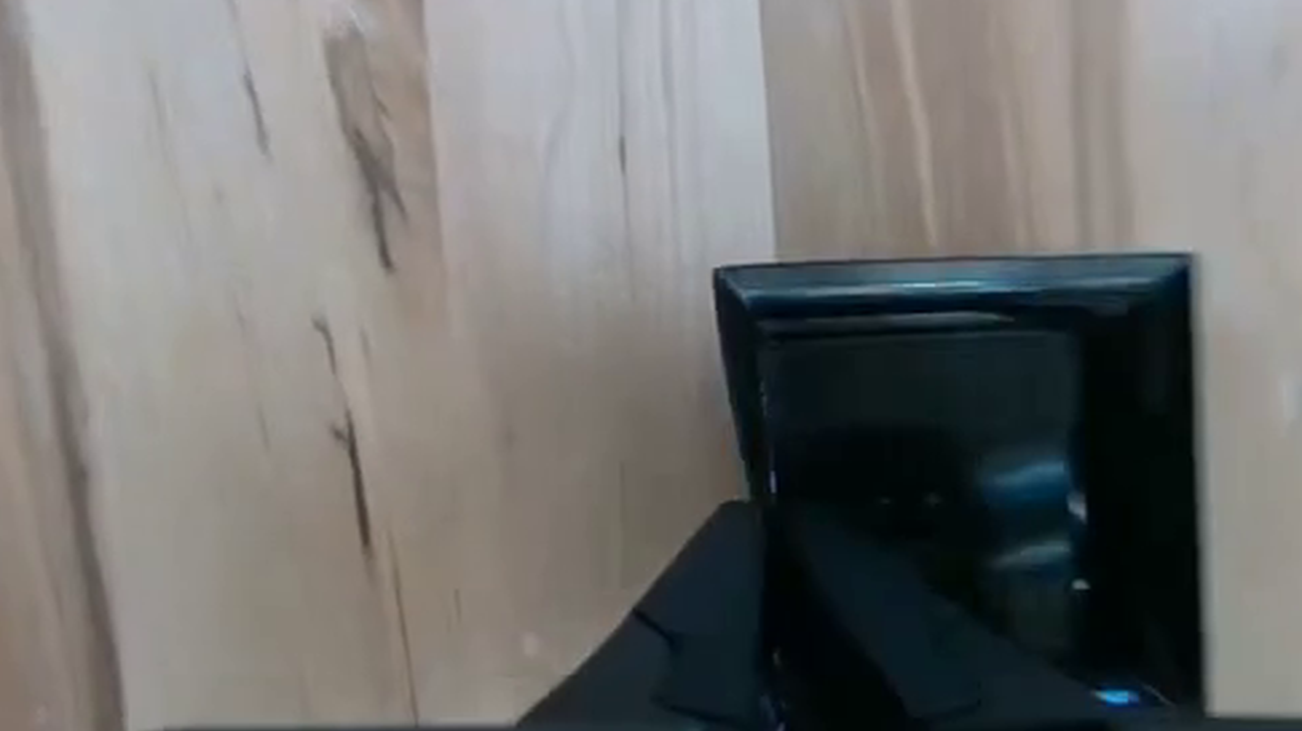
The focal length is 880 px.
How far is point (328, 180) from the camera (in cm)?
11.1
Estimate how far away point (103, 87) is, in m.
0.108
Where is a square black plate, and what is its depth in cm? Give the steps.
Location: (965, 394)
Opposite edges: (750, 489), (1192, 478)
Size in pixels = √((1192 - 750)² + (489 - 478)²) = 442 px
Real size ≈ 5.7 cm
Distance from the camera = focal length × real size / size in pixels = 880 × 5.7 / 442 = 11.3 cm
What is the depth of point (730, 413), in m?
0.118
